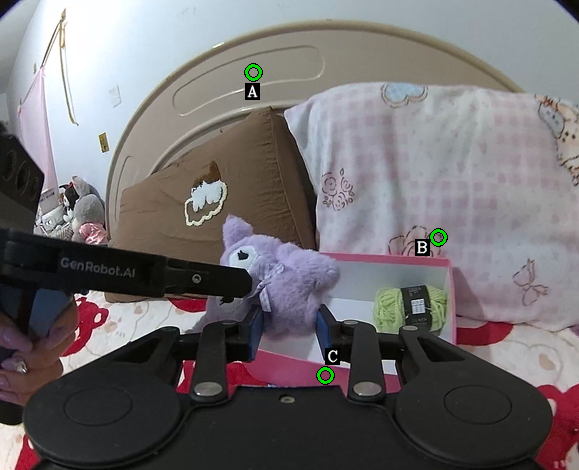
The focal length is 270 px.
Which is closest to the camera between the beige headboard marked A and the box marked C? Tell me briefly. That would be the box.
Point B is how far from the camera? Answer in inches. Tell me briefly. The camera is 15.1 inches from point B.
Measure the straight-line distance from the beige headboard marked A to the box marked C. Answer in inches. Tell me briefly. roughly 22.4 inches
